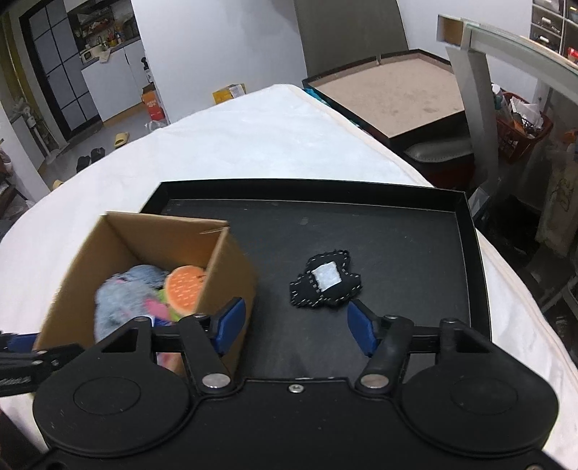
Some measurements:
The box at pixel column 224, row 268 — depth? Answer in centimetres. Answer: Around 17.8 cm
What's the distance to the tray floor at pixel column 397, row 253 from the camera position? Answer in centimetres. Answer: Around 25.7 cm
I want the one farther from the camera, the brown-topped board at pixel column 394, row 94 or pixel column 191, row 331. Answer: The brown-topped board at pixel column 394, row 94
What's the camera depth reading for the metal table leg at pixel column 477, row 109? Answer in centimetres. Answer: Around 27.8 cm
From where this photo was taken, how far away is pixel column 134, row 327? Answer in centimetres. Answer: Around 8.5 cm
